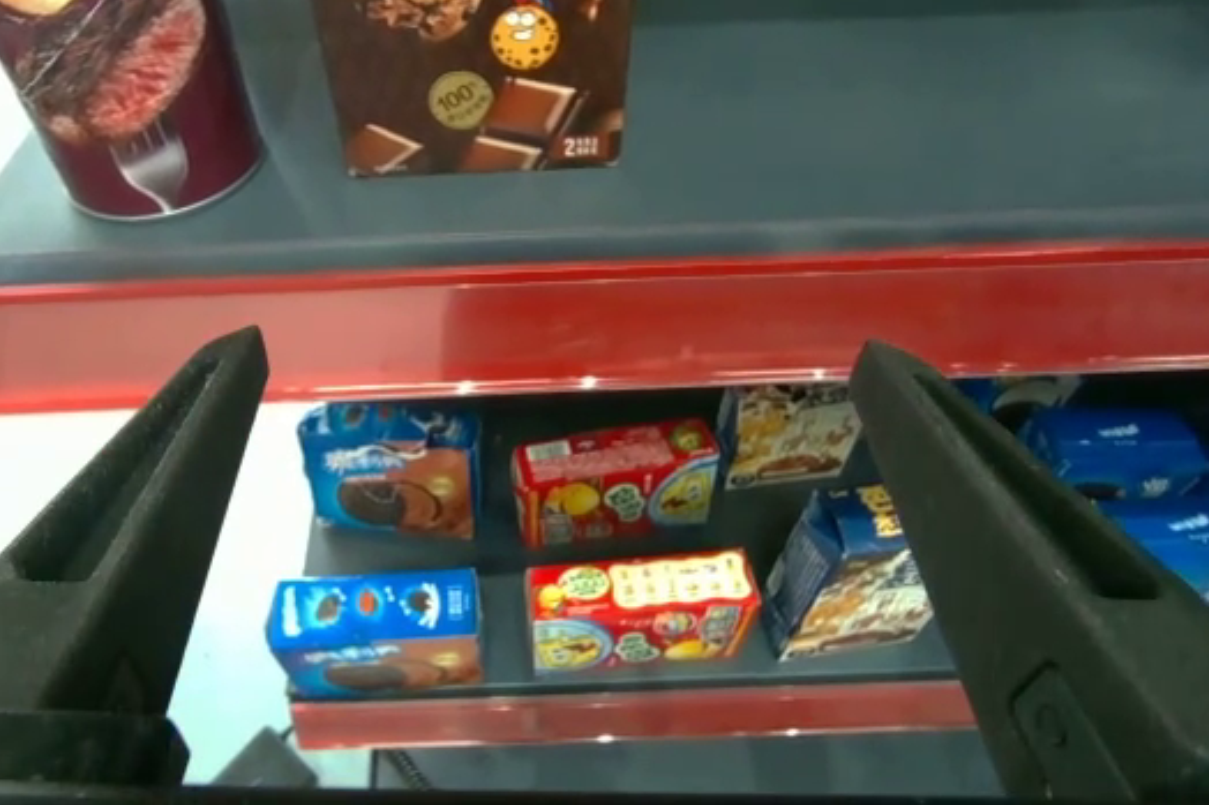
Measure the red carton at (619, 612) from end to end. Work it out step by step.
True span ≈ 14.9 cm
Opposite edges: (532, 621), (759, 600)
Apparent span = √((759 − 532)² + (621 − 600)²) = 228 px
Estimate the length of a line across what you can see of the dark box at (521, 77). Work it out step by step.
True span ≈ 8.7 cm
Opposite edges: (328, 77), (626, 77)
Apparent span = 626 − 328 = 298 px
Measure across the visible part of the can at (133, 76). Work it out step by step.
True span ≈ 5.9 cm
Opposite edges: (26, 107), (232, 49)
Apparent span = √((232 − 26)² + (107 − 49)²) = 214 px
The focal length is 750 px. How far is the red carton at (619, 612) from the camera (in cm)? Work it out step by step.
Distance from the camera = focal length × true span / apparent span = 750 × 14.9 / 228 = 49.0 cm
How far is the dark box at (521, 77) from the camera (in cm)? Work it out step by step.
Distance from the camera = focal length × true span / apparent span = 750 × 8.7 / 298 = 21.9 cm
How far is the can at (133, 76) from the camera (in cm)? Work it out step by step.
Distance from the camera = focal length × true span / apparent span = 750 × 5.9 / 214 = 20.7 cm
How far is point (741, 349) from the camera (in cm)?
23.3
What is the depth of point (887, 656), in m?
0.533
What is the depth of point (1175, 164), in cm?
24.0
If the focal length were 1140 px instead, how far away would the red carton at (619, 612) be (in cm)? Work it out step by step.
Distance from the camera = focal length × true span / apparent span = 1140 × 14.9 / 228 = 74.5 cm
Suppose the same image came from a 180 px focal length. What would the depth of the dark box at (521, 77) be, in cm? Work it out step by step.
Distance from the camera = focal length × true span / apparent span = 180 × 8.7 / 298 = 5.3 cm
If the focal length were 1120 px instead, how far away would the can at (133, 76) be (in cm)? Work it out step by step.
Distance from the camera = focal length × true span / apparent span = 1120 × 5.9 / 214 = 30.9 cm
